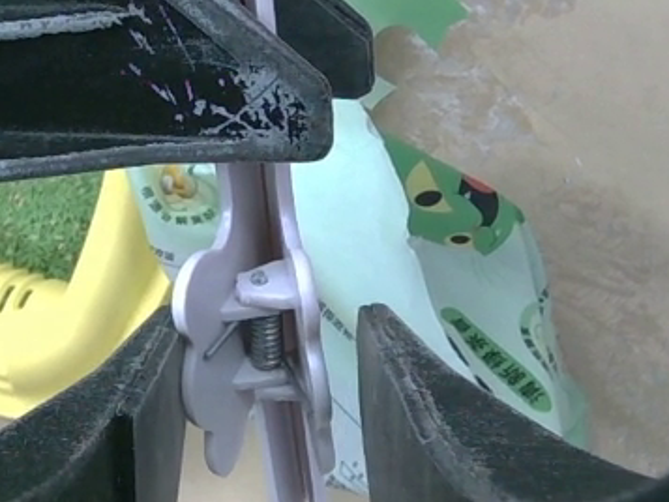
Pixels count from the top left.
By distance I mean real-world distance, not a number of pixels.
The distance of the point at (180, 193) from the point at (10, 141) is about 20.4 cm.
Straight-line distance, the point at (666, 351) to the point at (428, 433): 36.8 cm.
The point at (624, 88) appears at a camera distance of 46.3 cm.
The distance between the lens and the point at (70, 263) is 49.0 cm.
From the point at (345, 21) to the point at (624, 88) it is 36.2 cm.
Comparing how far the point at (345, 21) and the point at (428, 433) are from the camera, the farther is the point at (345, 21).
